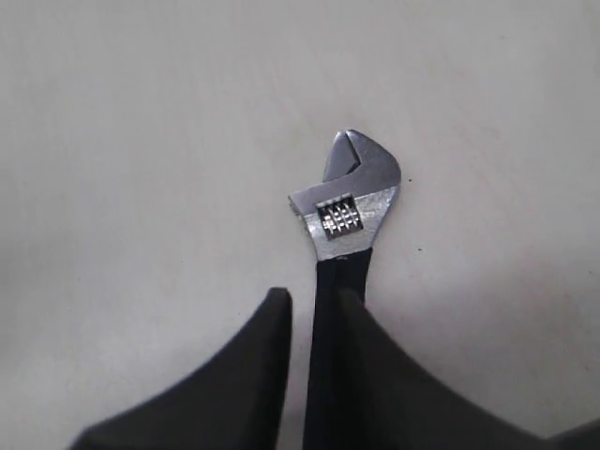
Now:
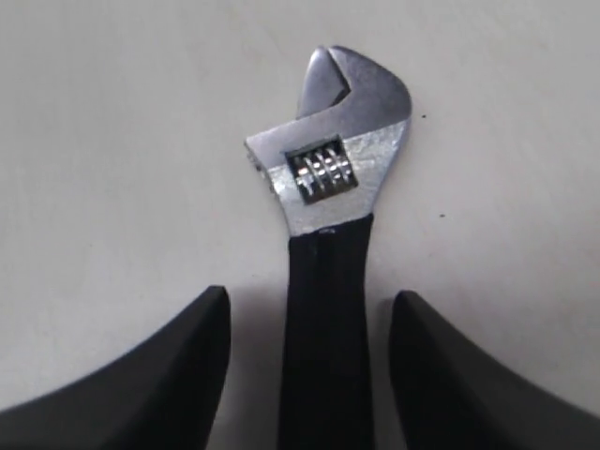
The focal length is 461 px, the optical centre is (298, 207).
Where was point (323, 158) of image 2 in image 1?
[341, 209]
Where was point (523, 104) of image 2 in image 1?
[479, 174]
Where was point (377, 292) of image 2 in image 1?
[374, 301]
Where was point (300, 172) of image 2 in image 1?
[325, 218]
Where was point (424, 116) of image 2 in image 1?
[410, 180]
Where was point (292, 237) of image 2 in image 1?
[318, 261]
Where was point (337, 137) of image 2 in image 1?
[351, 195]
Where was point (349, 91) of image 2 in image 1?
[359, 164]
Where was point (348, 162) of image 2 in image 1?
[357, 213]
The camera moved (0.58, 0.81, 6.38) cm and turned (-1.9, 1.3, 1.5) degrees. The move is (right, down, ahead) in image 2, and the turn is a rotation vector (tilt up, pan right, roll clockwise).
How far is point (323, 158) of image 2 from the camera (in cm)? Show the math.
In image 1: (341, 209)
Lens distortion: small
With the camera's turn undone = (341, 209) rotated by (1.9, -1.3, -1.5) degrees = (330, 193)
Shift in y = 193 − 158 = 35 px
Pixels from centre = 193 − 207 = -14 px
Depth = (focal length × move down − pixels from centre × move ahead) / shift = (461 × 0.81 − (-14) × 6.38) / 35 = (373.41 − (-89.32)) / 35 = 462.73 / 35 = 13.2 cm
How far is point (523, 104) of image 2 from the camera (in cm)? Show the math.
In image 1: (479, 174)
Lens distortion: small
With the camera's turn undone = (479, 174) rotated by (1.9, -1.3, -1.5) degrees = (466, 154)
Shift in x = 466 − 523 = -57 px
Pixels from centre = 466 − 298 = 168 px
Depth = (focal length × move right − pixels from centre × move ahead) / shift = (461 × 0.58 − 168 × 6.38) / (-57) = (267.38 − 1071.84) / (-57) = -804.46 / (-57) = 14.1 cm
